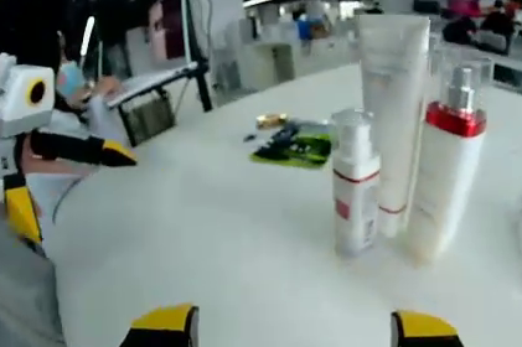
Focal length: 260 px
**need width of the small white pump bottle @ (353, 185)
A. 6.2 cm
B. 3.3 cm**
B.

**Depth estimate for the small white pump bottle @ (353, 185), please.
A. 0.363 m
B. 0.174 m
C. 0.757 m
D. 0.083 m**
B.

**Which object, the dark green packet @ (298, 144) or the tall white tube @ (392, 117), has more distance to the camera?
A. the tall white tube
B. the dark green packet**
B.

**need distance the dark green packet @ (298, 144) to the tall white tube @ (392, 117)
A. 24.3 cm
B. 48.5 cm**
A.

